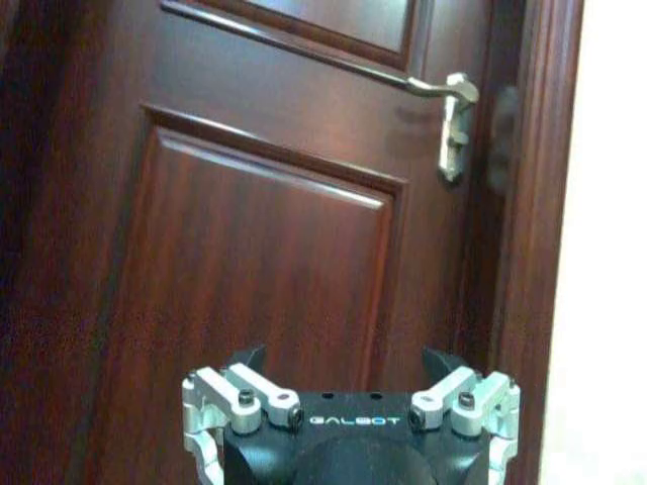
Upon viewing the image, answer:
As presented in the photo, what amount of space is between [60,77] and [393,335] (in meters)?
0.589

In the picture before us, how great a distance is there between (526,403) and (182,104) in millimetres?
594

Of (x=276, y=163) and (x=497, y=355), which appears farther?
(x=276, y=163)

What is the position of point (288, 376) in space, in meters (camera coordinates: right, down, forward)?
(-0.066, 0.150, 0.515)

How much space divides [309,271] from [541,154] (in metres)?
0.360

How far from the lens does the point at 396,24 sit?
56.9 cm

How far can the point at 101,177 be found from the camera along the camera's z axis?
0.493m

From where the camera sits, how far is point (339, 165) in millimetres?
540

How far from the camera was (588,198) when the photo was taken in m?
0.482

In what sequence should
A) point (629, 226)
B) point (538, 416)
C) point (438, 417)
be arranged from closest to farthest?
point (438, 417)
point (538, 416)
point (629, 226)

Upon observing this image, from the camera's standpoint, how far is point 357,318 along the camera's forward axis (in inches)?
20.93

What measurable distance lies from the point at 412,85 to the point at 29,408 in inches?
26.30

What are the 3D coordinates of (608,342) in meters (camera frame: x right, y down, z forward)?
(0.397, 0.099, 0.470)

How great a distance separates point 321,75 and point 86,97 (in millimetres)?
366

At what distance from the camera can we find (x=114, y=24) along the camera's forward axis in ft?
1.669

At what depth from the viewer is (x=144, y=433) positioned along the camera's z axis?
1.594ft

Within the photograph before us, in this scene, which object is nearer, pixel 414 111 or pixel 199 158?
pixel 199 158

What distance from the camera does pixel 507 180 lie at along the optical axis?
18.92 inches

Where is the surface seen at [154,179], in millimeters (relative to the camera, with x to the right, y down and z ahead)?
(-274, -82, 505)

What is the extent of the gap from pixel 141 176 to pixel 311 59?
12.06 inches

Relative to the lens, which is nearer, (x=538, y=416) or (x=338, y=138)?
(x=538, y=416)

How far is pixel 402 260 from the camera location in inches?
21.40

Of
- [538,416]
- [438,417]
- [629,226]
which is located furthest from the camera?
[629,226]
